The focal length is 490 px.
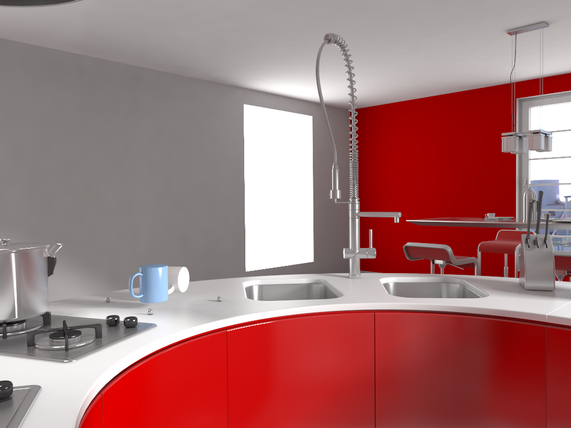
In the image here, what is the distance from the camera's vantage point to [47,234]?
4.51m

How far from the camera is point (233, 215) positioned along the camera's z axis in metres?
6.08

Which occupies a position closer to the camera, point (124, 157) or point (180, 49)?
point (180, 49)

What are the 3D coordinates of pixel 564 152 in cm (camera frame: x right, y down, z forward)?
(325, -71, 577)

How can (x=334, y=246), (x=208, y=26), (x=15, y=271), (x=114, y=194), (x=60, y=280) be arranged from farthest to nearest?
(x=334, y=246)
(x=114, y=194)
(x=60, y=280)
(x=208, y=26)
(x=15, y=271)

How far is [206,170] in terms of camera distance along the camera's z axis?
227 inches

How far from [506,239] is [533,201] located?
1.24m

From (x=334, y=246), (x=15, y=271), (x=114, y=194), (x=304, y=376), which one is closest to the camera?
(x=15, y=271)

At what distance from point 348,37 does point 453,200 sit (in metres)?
3.18

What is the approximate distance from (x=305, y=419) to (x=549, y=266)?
0.93m

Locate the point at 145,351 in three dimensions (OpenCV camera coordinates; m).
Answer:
(-0.29, 0.29, 1.04)

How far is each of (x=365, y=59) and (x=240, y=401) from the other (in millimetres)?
4295

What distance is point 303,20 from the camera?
3.89m

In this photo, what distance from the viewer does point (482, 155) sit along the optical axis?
632 centimetres

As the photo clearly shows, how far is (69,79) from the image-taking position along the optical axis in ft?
15.2

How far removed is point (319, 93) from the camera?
1.77 metres

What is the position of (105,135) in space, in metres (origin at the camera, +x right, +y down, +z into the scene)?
(-1.78, -0.78, 4.89)

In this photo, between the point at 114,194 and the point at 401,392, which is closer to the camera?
the point at 401,392

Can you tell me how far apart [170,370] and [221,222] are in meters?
4.85

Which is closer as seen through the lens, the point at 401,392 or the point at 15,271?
the point at 15,271

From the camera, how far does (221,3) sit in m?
3.53

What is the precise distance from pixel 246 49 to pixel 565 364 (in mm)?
4016

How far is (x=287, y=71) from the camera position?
5.41 m
